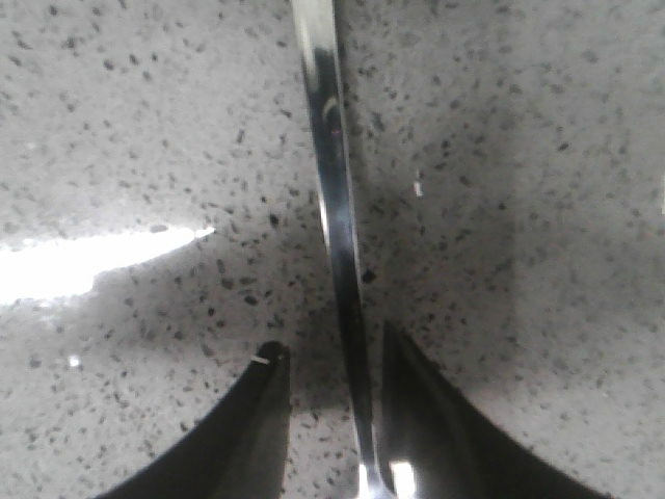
- Is the spot at <285, 484> nearer the camera than the spot at <318, 89>, or is it the reverse?
- The spot at <318, 89>.
- Between the spot at <140, 117> and the spot at <368, 24>, what's the distance (cm)?
- About 5.4 centimetres.
- Which is further off, the spot at <570, 106> or the spot at <404, 475>?
- The spot at <570, 106>.
- Give me the range from the camera to the spot at <594, 125>. Give it in cm.
- About 12.4 centimetres.
- Guess how far the spot at <140, 117> is from the lens. Give it in cm.
- About 11.3 centimetres.
- Along the viewing direction, how far away is the spot at <368, 24> (cm)?
- About 11.4 centimetres.
- Not the pixel distance, the real one: how far is the spot at <404, 475> from the spot at <594, 125> (cm)?
- About 9.1 centimetres.
